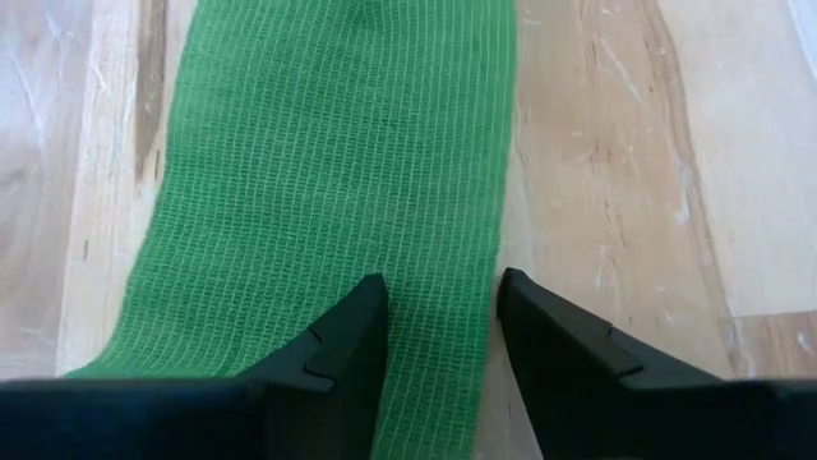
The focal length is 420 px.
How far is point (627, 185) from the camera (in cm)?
11.5
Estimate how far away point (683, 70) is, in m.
0.121
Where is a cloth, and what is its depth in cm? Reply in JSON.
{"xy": [338, 138], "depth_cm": 12.1}
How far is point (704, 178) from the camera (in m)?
0.114
